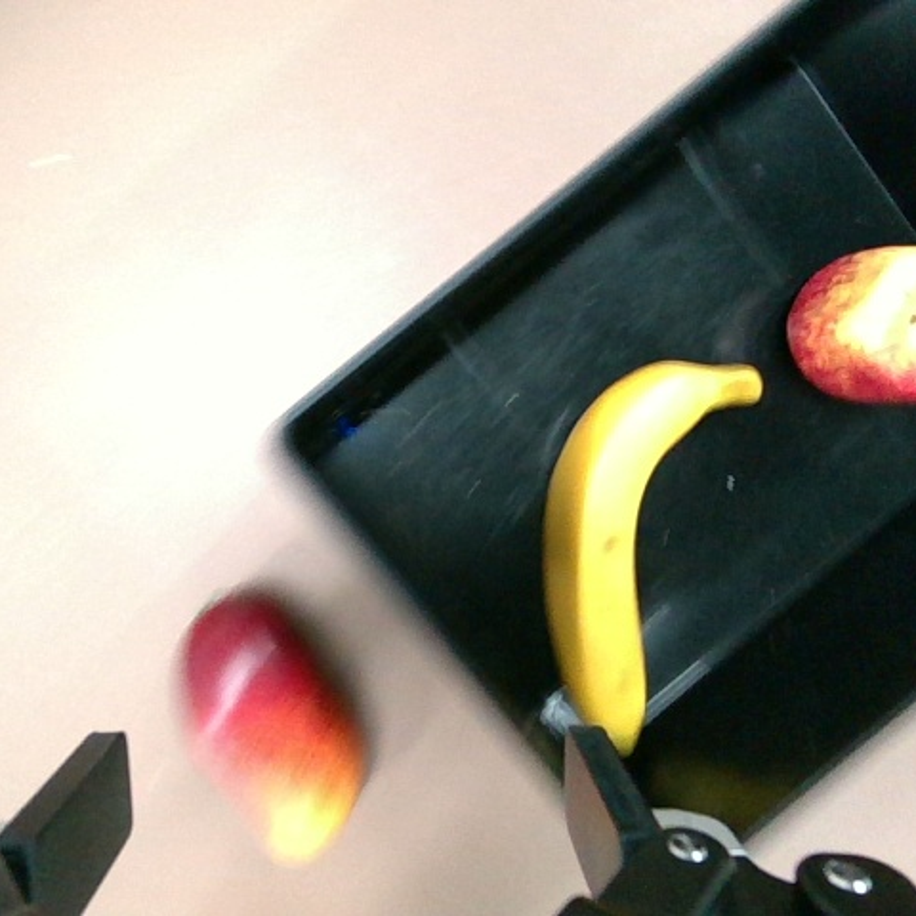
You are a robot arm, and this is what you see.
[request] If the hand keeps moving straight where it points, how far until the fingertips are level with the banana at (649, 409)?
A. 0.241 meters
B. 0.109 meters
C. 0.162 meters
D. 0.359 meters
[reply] C.
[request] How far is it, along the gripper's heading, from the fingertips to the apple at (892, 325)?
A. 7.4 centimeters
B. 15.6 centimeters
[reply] B.
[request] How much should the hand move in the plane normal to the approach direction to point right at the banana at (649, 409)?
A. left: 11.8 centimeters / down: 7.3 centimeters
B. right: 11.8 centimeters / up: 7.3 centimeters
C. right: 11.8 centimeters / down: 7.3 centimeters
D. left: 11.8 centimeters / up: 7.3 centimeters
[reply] B.
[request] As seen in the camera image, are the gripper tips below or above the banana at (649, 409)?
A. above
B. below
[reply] B.
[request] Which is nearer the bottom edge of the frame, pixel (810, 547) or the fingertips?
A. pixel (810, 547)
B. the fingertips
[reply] B.
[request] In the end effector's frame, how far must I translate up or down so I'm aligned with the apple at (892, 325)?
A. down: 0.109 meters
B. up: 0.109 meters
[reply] B.
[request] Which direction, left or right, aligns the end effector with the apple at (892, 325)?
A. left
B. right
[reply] B.
